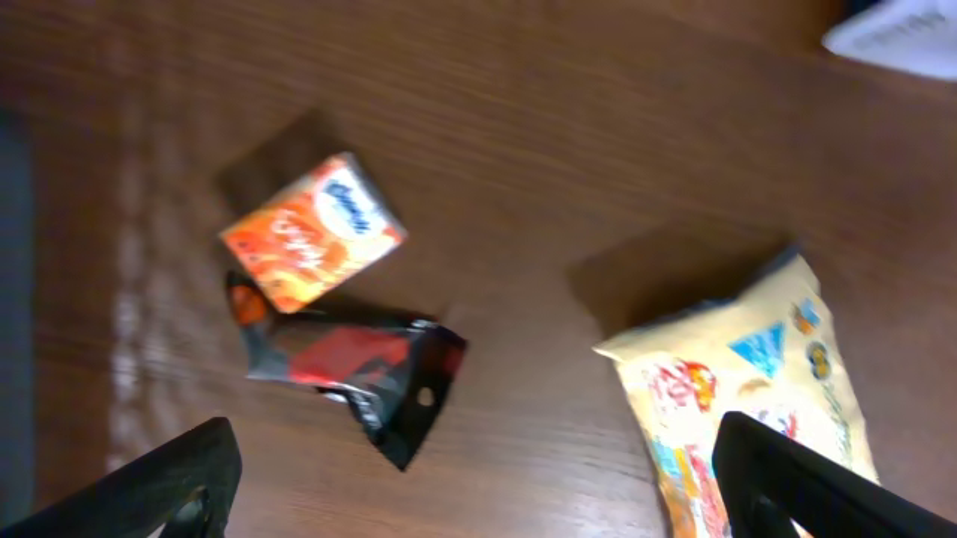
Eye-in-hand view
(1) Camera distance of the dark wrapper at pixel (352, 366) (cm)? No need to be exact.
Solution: 25 cm
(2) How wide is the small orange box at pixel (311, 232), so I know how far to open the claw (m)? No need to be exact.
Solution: 0.05 m
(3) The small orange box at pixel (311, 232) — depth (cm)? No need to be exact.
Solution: 24 cm
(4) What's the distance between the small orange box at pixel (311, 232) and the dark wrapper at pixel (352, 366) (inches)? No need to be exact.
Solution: 3 in
